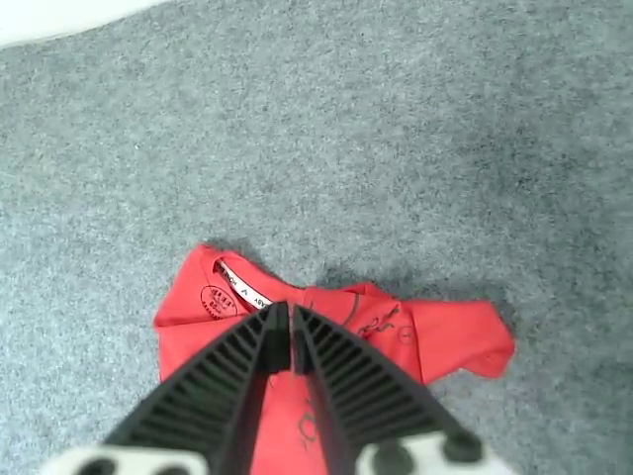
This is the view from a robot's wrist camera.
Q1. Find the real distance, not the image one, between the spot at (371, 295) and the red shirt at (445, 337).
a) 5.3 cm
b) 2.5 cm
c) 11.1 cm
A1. a) 5.3 cm

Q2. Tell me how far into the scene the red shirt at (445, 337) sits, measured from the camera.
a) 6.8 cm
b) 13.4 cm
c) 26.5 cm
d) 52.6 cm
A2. c) 26.5 cm

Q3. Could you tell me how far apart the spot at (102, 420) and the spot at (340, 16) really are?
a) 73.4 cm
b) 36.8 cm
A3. b) 36.8 cm

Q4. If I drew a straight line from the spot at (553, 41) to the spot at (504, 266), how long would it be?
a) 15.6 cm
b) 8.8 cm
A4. a) 15.6 cm

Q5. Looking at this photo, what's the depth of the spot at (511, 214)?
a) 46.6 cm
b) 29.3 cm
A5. b) 29.3 cm

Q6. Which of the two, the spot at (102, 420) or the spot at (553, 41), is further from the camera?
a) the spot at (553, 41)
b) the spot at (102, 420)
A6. b) the spot at (102, 420)

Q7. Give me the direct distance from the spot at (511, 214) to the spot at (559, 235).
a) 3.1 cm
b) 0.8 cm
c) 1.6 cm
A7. a) 3.1 cm

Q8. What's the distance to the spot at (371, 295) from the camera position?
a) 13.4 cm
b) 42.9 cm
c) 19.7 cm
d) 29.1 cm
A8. d) 29.1 cm

